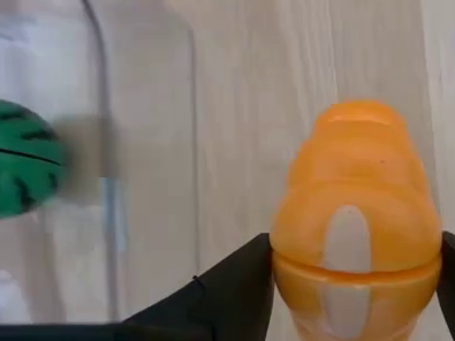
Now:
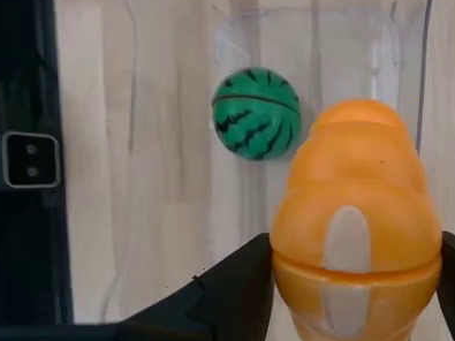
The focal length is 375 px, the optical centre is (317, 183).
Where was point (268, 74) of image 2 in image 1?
out of view
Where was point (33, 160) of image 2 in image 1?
out of view
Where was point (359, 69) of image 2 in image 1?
[148, 88]
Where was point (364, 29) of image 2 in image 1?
[149, 36]
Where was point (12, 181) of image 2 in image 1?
out of view
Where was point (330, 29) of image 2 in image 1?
[109, 39]
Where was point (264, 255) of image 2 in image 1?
on the gripper
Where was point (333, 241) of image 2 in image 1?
moved
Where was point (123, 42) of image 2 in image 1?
out of view
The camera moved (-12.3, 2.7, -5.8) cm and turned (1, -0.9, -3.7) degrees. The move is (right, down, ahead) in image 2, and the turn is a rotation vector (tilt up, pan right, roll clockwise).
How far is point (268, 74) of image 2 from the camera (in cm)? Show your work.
Match in image 1: out of view, so can't triangulate
Depth ≈ 23.5 cm
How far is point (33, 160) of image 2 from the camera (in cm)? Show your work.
Match in image 1: out of view, so can't triangulate
Depth ≈ 29.3 cm
